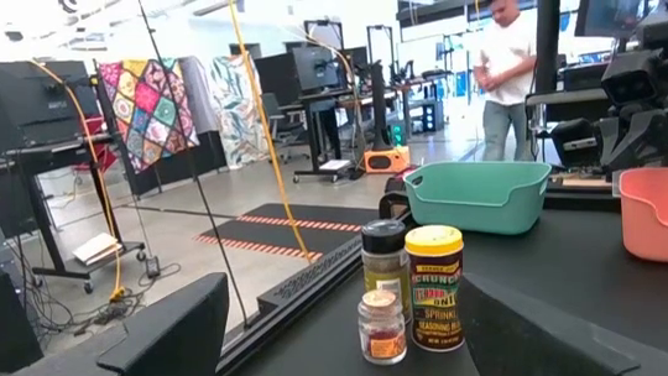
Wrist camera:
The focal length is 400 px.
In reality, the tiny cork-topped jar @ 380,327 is 4.1 cm wide.
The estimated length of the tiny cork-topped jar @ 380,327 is 7.0 cm.
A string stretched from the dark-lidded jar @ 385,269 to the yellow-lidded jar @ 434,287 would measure 5.6 cm.
